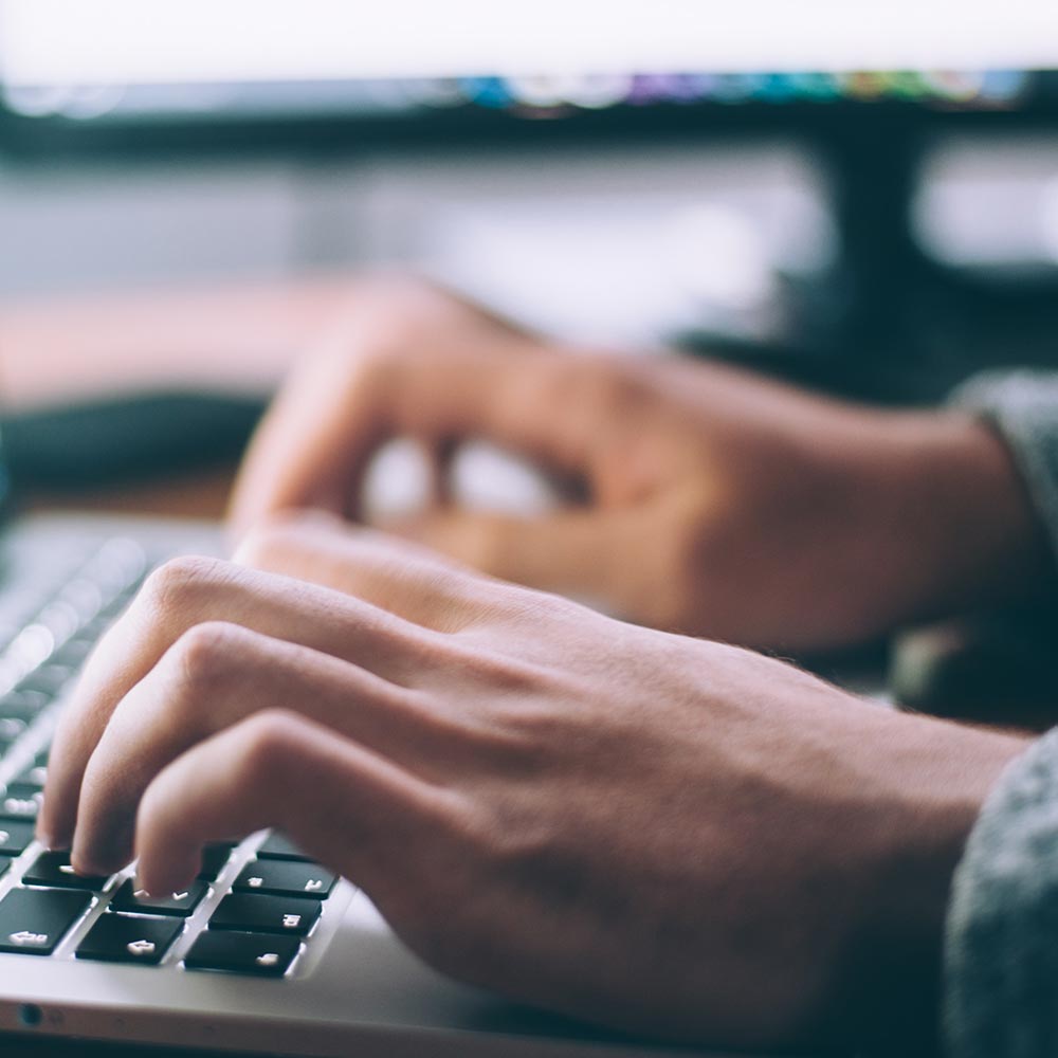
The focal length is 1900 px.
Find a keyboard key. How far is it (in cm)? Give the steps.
Position in the image: (243, 953)
Edge pixels: (187, 952), (296, 954)
Size in the image = sqrt((296 - 187)^2 + (954 - 952)^2) = 109 px
True size: about 1.5 cm
Depth = focal length * true size / size in the image = 1900 * 1.5 / 109 = 26.1 cm
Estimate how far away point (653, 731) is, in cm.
26.7
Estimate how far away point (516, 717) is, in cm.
26.9
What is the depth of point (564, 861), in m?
0.251
